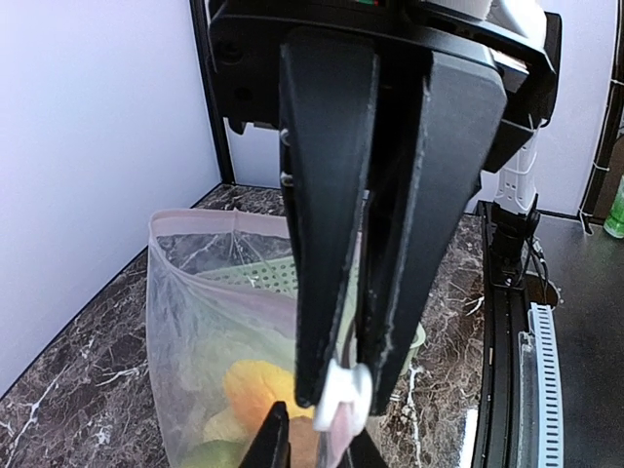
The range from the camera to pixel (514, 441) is 30.1 cm.
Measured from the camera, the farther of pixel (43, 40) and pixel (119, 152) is pixel (119, 152).
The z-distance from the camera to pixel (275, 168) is 93.9 cm.
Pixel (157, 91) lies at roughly 70.1 cm from the camera.
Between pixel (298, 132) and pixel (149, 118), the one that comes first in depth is pixel (298, 132).
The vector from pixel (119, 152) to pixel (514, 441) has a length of 85.8 cm.
